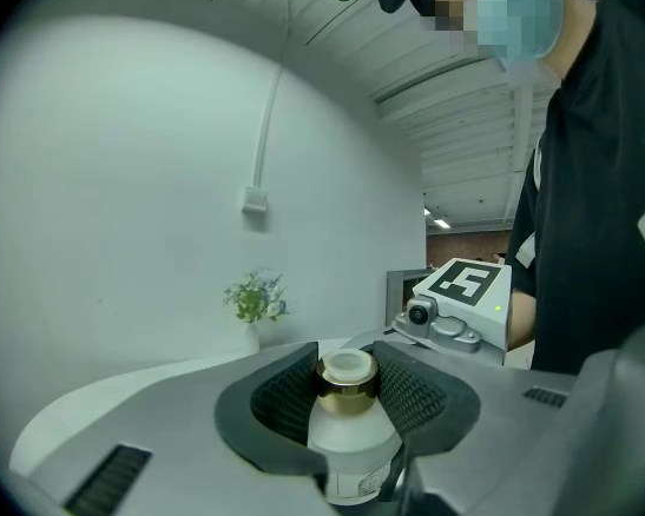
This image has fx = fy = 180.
Operator: How far does the surface at [478, 245] lie from the point of view of this shot?
(A) 9 feet (B) 15 feet
Robot: B
Operator: What is the distance between the camera and the surface at [327, 237]?
(A) 3 feet (B) 5 feet
Robot: A
Operator: Quick one: depth of the surface at [462, 242]?
(A) 9 feet (B) 16 feet
Robot: B
Operator: From the camera, how far is the surface at [493, 134]?
(A) 4 feet (B) 2 feet
Robot: A
Operator: What distance separates the surface at [405, 106] from the camera?
(A) 7 feet (B) 4 feet
Robot: B
Operator: Depth-wise, the surface at [255, 250] or the surface at [414, 140]: which comes first?
(A) the surface at [414, 140] (B) the surface at [255, 250]
Robot: B
Operator: What's the length of the vector from the surface at [327, 237] to the surface at [405, 106]? No need to be exact.
Robot: 5 feet
